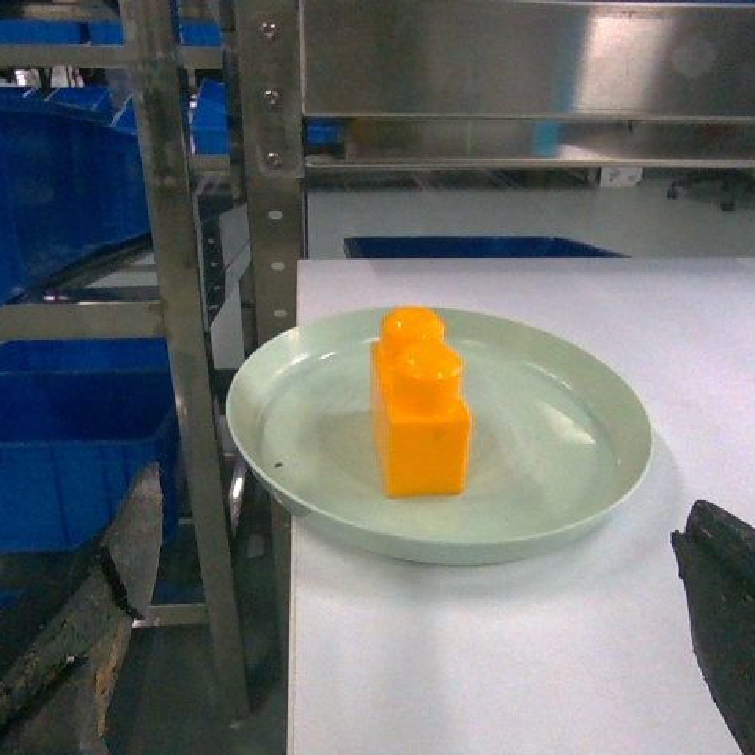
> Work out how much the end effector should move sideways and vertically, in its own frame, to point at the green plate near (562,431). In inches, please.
right: 4 in / down: 4 in
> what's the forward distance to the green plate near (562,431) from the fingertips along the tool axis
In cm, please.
18 cm
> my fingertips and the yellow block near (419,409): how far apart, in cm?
15 cm
